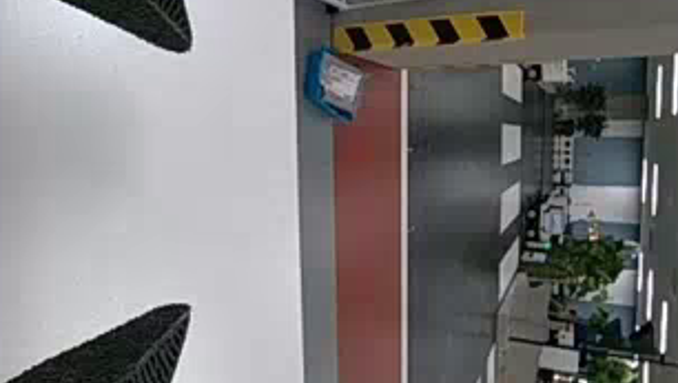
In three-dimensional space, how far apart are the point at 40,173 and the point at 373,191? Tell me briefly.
Around 2.38 meters, point to point.
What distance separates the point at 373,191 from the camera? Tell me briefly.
Roughly 2.58 meters from the viewpoint.
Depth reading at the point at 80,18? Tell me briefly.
About 0.23 meters.
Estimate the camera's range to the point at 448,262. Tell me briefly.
4.04 meters, roughly.
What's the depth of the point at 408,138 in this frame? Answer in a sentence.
I'd estimate 3.07 meters.
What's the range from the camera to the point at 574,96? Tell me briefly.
About 12.98 meters.
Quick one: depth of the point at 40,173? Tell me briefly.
Somewhere near 0.22 meters.
